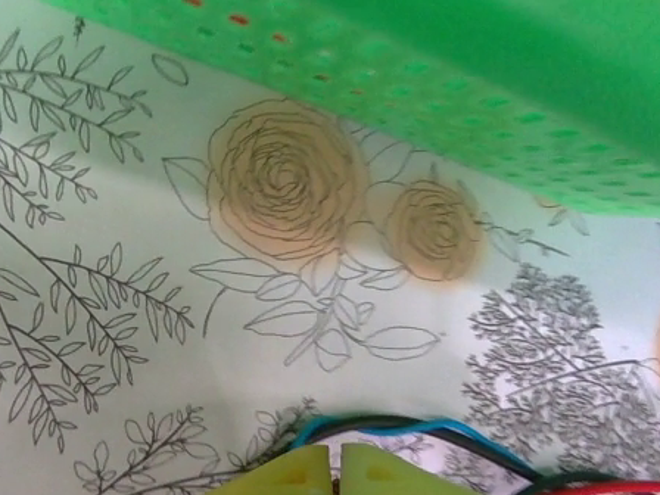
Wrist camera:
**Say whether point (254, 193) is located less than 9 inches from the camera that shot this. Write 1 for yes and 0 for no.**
1

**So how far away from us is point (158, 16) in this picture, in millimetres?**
101 millimetres

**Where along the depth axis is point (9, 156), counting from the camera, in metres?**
0.115 metres

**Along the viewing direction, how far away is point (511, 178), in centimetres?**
14.6 centimetres

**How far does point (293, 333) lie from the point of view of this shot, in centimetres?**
13.2 centimetres

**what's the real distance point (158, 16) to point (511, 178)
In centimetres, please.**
9.1 centimetres

